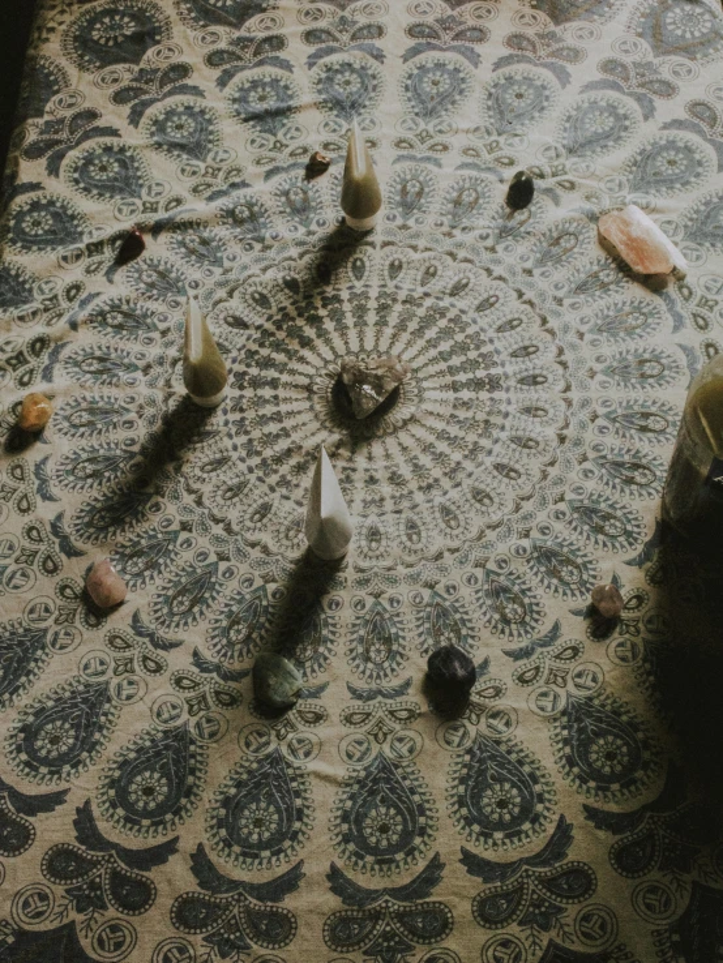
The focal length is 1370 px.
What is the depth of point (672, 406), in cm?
96.2
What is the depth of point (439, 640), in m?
0.88
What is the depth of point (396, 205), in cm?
105.5
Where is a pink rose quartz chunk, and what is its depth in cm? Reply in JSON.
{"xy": [641, 243], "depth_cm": 101.3}
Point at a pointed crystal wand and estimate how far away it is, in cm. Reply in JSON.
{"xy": [328, 513], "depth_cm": 87.2}
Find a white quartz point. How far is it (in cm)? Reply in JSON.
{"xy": [359, 184], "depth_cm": 101.1}
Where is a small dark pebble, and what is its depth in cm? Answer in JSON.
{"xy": [450, 677], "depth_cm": 85.6}
